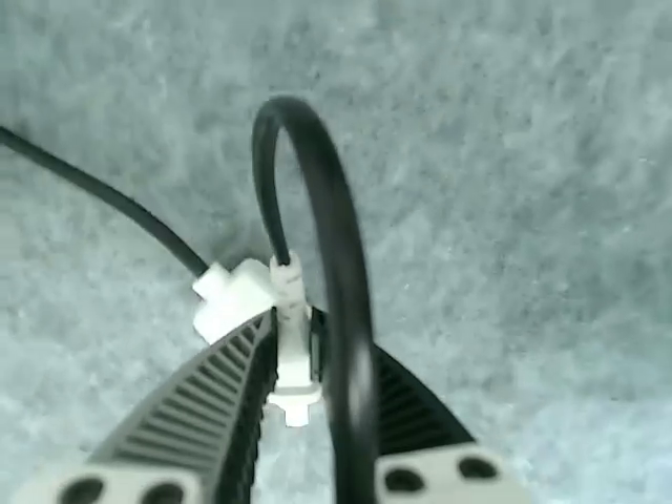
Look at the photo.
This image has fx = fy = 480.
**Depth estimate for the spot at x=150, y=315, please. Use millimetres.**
about 159 millimetres

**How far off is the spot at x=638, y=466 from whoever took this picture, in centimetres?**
about 19.5 centimetres

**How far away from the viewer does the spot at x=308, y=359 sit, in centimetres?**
about 12.9 centimetres

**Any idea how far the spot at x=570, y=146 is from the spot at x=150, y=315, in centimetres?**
about 14.4 centimetres

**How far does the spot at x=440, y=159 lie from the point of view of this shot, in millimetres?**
about 143 millimetres

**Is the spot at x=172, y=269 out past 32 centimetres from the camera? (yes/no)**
no

